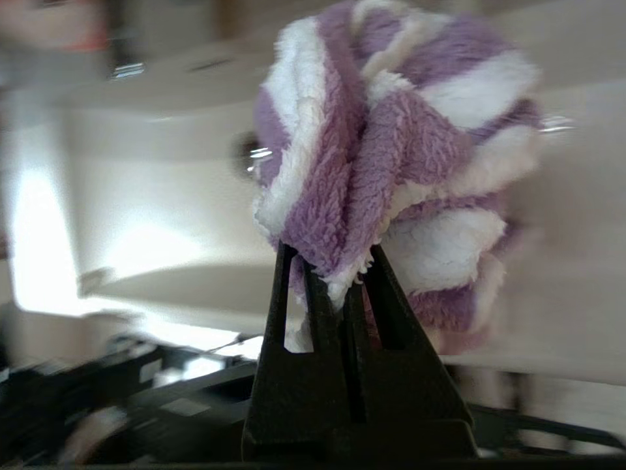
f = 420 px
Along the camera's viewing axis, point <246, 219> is 61.8 centimeters out.
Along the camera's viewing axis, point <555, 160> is 37.8 centimeters out.
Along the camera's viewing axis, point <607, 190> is 36.0 centimeters out.
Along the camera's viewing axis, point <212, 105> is 58.5 centimeters out.
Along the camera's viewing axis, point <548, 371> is 38.6 centimeters out.
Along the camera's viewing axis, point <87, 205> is 65.6 centimeters out.
